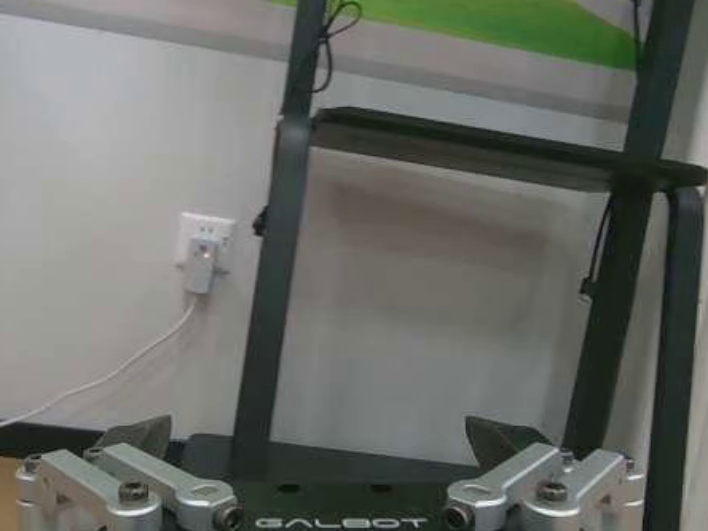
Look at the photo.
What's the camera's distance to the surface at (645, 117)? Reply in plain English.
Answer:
It's roughly 962 mm from the lens.
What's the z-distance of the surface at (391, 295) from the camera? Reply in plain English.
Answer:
Roughly 1056 mm.
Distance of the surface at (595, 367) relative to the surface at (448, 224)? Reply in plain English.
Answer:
Roughly 317 mm.
